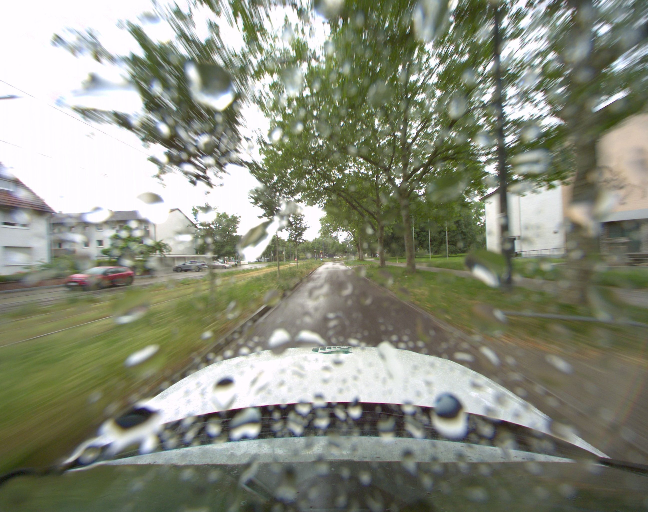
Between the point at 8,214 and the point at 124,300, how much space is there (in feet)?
60.0

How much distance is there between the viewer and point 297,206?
13804 millimetres

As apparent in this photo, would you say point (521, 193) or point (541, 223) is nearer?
point (521, 193)

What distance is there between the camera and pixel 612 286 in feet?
27.2

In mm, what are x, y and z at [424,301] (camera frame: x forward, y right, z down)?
(7336, 2916, 1398)

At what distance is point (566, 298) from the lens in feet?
16.0

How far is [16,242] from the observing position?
18.8m

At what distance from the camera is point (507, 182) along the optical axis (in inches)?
310

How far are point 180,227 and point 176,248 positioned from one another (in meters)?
4.49

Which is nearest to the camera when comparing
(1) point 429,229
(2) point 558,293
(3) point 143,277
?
(2) point 558,293

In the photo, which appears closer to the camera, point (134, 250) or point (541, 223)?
point (134, 250)

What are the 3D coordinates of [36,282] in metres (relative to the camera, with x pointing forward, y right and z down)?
(16.02, -19.27, 1.85)

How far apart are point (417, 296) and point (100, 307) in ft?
38.2

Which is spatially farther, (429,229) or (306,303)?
(429,229)

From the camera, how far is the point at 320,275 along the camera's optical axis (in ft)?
63.9

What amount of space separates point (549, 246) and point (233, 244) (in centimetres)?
5103

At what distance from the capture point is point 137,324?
502cm

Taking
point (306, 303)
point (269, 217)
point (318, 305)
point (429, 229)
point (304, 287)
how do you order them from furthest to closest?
point (429, 229)
point (269, 217)
point (304, 287)
point (306, 303)
point (318, 305)

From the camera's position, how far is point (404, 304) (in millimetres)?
7575

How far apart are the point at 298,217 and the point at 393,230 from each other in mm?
34557

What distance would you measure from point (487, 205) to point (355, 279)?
35.1m

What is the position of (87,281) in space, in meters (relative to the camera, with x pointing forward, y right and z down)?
(15.60, -15.51, 1.70)

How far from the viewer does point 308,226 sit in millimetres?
21315
